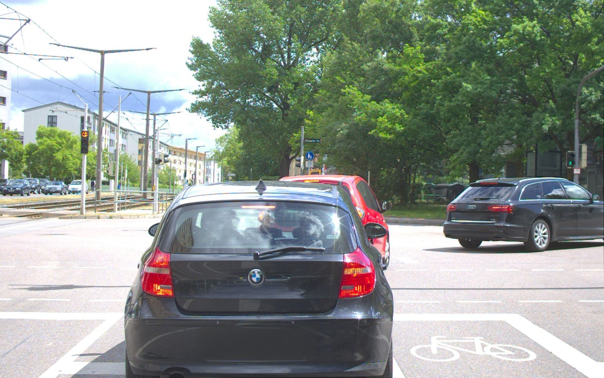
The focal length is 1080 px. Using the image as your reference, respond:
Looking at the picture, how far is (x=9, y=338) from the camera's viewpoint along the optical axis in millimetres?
9687

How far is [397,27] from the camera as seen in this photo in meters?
54.9

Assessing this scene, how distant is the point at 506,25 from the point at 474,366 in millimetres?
38774

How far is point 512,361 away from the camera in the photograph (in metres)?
8.66

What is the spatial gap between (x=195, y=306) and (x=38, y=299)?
6.59 meters

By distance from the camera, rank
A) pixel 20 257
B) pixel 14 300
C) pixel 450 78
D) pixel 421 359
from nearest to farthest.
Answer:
pixel 421 359 → pixel 14 300 → pixel 20 257 → pixel 450 78

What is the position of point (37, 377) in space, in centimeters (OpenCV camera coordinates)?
(-191, 139, 784)

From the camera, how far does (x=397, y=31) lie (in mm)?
57040

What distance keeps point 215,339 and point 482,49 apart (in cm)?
3854

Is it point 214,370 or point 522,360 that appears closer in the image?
point 214,370

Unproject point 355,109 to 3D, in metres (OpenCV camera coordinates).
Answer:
(2.88, -3.91, 55.75)

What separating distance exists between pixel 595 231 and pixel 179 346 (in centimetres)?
1699

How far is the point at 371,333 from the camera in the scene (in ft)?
20.3

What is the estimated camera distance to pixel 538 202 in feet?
68.7

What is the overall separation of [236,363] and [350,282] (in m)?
0.81

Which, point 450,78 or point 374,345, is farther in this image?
point 450,78

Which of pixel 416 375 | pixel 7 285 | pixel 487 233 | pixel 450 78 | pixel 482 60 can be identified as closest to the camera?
pixel 416 375

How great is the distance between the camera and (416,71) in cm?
5135

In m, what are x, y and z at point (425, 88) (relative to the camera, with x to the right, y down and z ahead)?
(5.90, -4.49, 50.59)

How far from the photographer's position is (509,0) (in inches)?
1836

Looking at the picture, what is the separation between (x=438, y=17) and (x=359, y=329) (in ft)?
160

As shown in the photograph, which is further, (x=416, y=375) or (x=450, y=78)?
(x=450, y=78)

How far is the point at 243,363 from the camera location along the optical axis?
20.4 feet
